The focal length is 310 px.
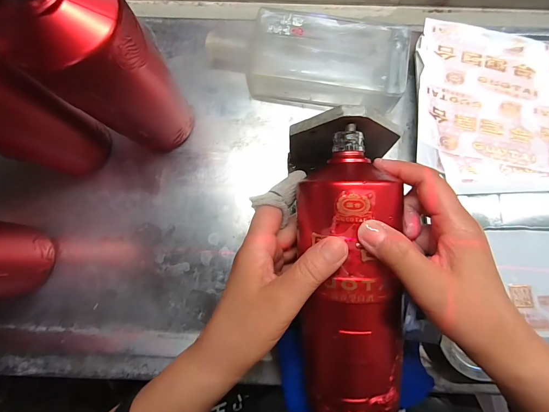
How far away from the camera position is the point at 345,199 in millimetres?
210

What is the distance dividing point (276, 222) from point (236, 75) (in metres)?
0.224

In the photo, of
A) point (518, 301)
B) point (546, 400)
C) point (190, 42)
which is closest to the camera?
point (546, 400)

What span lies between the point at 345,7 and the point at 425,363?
1.501 feet

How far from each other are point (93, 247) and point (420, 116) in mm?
391

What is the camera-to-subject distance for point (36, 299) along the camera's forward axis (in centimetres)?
35.1

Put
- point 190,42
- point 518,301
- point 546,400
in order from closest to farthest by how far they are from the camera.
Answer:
point 546,400, point 518,301, point 190,42

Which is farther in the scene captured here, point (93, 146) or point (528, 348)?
point (93, 146)

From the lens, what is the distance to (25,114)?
0.916 feet

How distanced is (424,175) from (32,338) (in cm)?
40.6

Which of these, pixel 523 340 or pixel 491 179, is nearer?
pixel 523 340

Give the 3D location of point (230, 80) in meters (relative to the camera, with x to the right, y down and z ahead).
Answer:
(-0.054, -0.155, 0.378)

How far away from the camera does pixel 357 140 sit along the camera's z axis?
0.790 ft

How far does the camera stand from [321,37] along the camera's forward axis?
0.331m

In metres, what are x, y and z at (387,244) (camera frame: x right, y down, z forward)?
(0.071, 0.023, 0.196)

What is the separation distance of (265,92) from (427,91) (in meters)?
0.187

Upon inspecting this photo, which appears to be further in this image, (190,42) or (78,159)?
(190,42)

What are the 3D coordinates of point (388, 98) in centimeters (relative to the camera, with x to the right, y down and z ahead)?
(12.4, -11.7, 32.8)

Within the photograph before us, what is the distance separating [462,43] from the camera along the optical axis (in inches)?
13.94

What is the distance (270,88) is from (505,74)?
28.2 cm

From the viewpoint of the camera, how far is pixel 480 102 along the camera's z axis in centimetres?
35.1

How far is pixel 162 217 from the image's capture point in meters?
0.357

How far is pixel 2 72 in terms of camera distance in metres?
0.233
